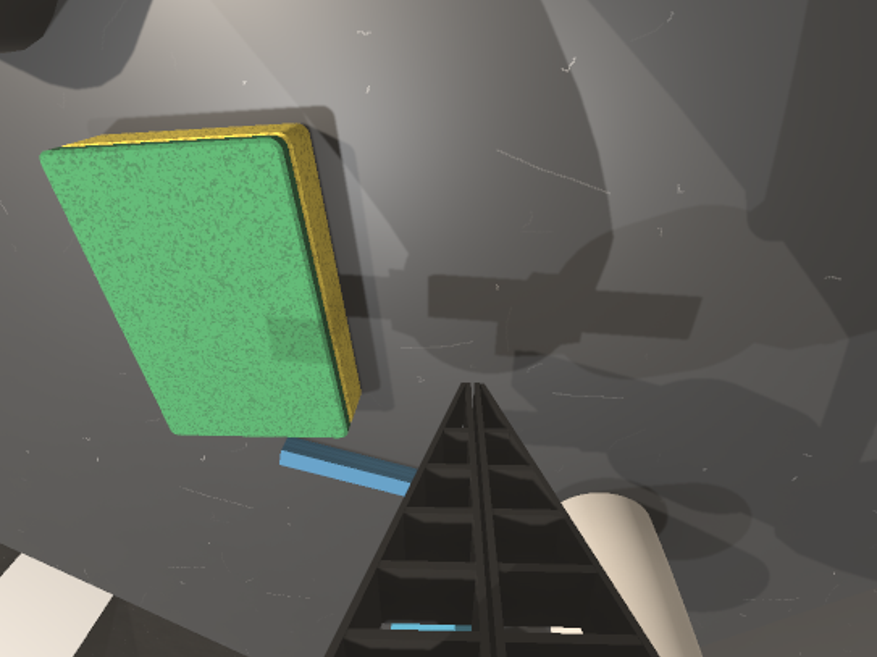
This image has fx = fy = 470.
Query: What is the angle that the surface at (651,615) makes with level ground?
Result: about 89°
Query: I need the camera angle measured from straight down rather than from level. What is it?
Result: about 35°
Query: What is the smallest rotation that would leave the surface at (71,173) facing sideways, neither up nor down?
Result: about 90°
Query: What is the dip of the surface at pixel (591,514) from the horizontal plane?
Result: about 86°
